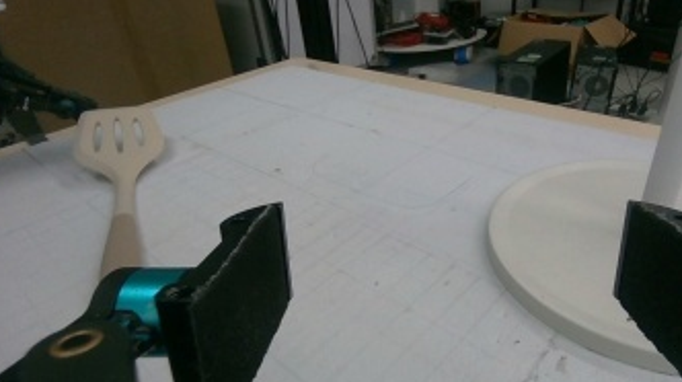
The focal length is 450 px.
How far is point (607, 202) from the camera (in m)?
0.32
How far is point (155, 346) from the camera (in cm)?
7.1
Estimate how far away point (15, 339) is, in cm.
26.2
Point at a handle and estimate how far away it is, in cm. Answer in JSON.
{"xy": [124, 239], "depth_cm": 32.8}
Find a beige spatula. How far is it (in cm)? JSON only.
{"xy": [120, 140], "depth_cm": 46.1}
